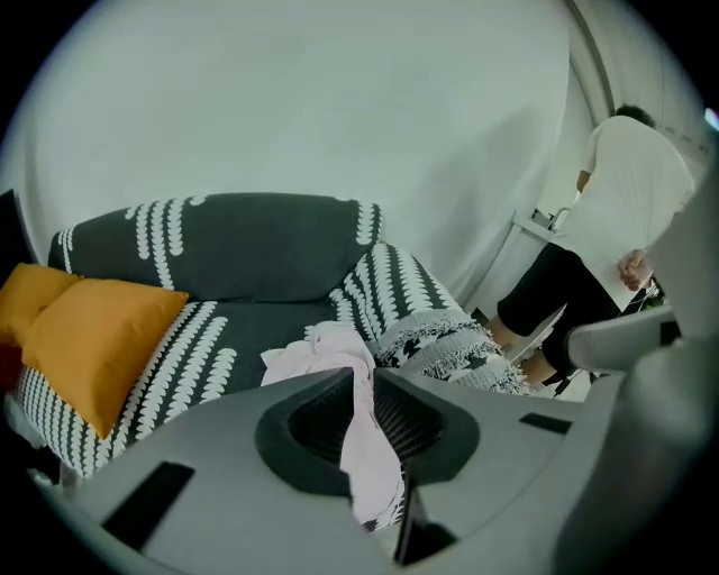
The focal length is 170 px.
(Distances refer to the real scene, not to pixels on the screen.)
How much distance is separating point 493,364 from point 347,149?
0.57 m

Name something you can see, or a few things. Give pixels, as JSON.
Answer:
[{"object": "pink cloth", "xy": [371, 449]}]

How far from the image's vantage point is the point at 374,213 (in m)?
0.47

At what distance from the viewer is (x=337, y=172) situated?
41.9cm

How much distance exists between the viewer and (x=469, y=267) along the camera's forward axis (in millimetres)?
846

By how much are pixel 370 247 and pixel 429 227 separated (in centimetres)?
30.4

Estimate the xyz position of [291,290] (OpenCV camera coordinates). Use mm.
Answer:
(-204, 14, 477)

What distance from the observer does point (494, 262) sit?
852mm

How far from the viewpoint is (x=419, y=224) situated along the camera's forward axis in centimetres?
60.5

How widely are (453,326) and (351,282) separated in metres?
0.31

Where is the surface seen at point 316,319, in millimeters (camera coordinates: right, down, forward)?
(-125, 95, 458)

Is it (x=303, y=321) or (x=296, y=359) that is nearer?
(x=296, y=359)

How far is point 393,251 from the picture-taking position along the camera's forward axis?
0.45 m

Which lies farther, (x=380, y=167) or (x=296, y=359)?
(x=380, y=167)

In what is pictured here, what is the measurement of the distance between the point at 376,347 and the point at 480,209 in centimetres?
74.0

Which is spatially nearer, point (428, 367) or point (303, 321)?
point (428, 367)

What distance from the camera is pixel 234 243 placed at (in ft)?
1.22

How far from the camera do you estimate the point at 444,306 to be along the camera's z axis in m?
0.29
